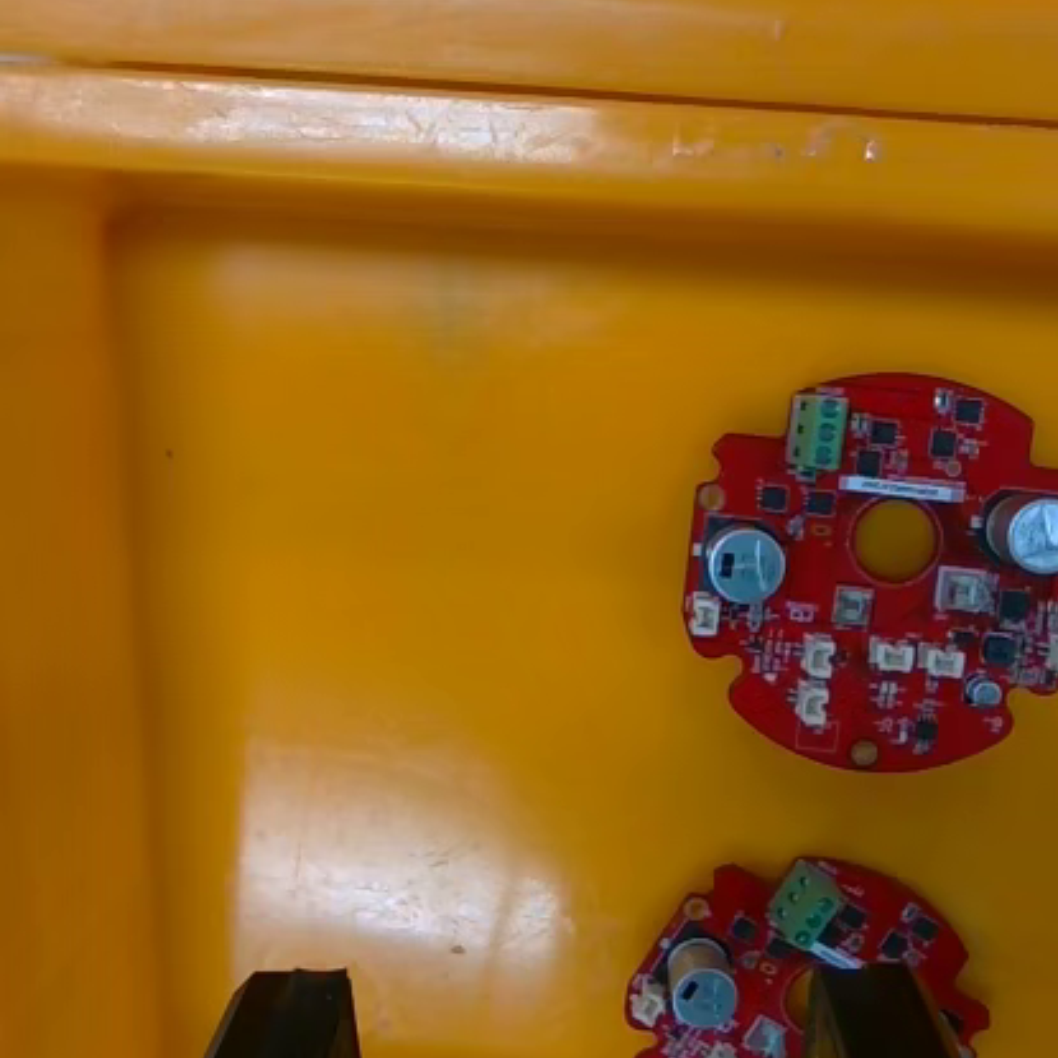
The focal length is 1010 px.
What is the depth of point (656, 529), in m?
0.237
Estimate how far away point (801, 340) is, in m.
0.224
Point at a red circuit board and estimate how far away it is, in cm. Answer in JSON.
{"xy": [942, 661], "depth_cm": 22.7}
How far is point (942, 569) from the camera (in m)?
0.228
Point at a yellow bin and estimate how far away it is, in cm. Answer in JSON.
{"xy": [383, 248], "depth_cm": 22.5}
